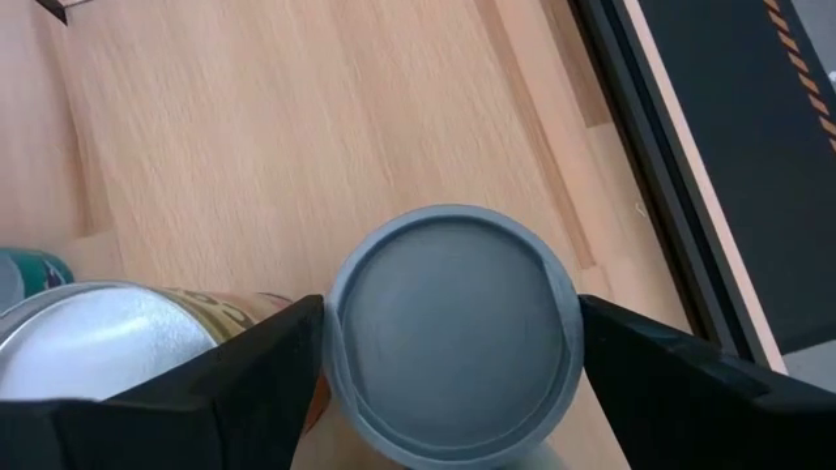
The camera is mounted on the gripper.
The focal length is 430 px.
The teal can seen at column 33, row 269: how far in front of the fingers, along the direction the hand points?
Roughly 4.1 in.

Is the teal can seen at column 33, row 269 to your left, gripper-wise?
yes

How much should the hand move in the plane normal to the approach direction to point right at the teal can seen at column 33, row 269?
Left by 8.3 in, then down by 1.5 in.

